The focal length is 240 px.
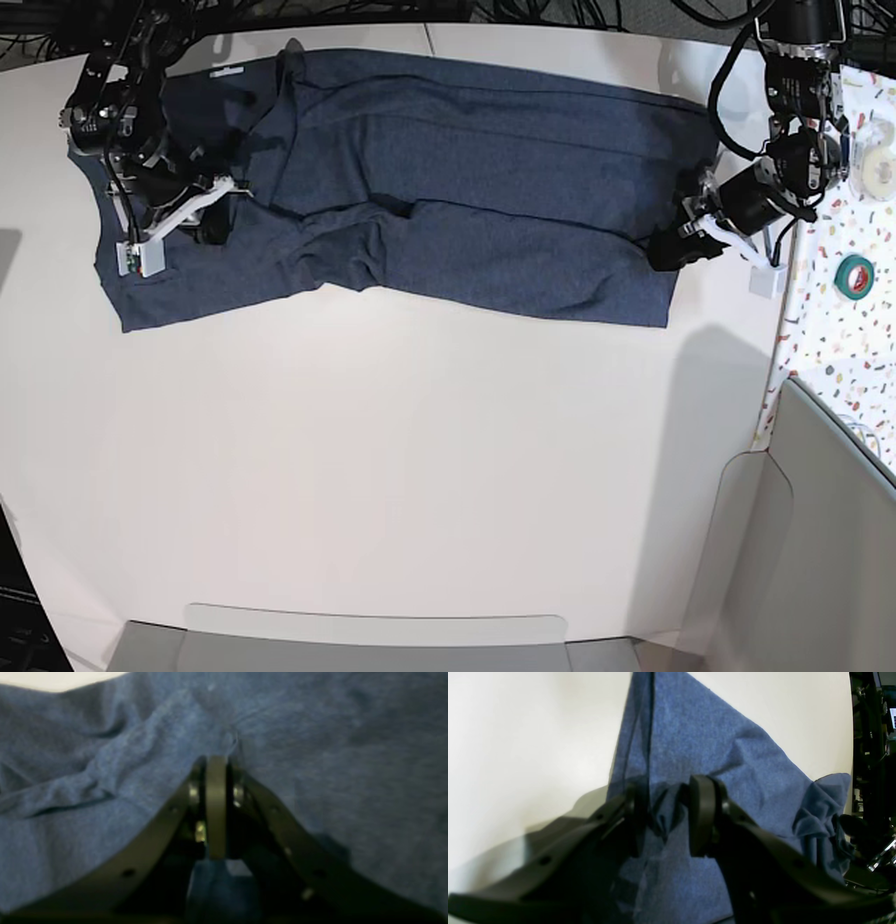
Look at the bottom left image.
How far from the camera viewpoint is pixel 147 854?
0.219ft

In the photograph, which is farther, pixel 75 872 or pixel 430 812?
pixel 75 872

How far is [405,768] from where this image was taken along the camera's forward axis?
13.0 centimetres

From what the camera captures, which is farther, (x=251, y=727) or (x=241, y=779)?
(x=251, y=727)

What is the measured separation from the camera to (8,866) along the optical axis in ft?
0.61

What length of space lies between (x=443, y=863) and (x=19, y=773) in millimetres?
260

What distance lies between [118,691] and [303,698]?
0.408 ft

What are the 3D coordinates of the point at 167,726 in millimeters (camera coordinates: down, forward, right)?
(-42, 143, -33)

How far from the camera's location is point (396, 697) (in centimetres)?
12.9

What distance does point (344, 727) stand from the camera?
0.14 metres

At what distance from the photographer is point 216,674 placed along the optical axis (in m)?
0.16

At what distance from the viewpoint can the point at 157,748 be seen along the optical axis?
14.7cm

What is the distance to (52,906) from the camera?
0.05 meters

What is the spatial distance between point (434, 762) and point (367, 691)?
5.4 cm

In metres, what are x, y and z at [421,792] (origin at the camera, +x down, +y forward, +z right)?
(-0.003, 0.126, 0.108)

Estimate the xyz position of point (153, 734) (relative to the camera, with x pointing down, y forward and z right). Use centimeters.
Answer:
(-3.8, 14.5, -4.1)

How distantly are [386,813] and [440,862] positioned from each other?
0.04 metres

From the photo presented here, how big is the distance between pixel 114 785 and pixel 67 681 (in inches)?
4.01

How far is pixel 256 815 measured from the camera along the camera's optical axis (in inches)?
3.40

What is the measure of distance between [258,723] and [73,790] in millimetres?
124

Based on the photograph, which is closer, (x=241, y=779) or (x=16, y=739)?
(x=241, y=779)
